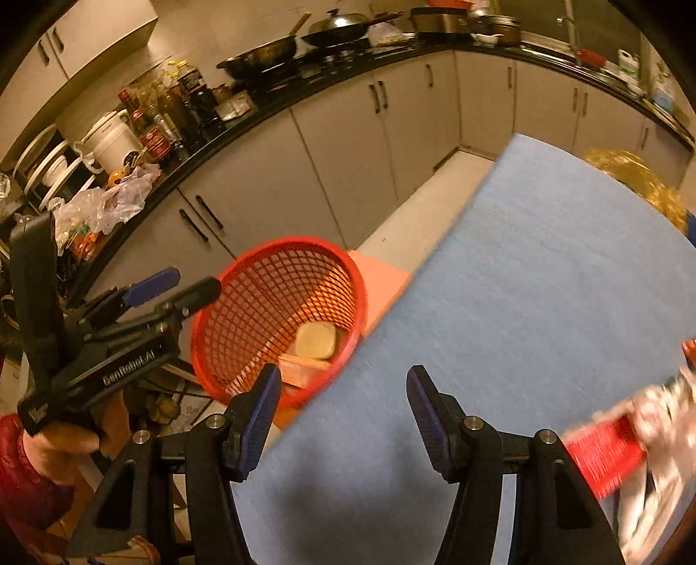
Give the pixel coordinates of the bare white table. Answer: I can't tell, because I don't see any bare white table.
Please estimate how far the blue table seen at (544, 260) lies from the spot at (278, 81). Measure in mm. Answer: 995 mm
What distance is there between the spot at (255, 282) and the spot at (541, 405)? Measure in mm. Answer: 342 mm
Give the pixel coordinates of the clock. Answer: I can't spot any clock.
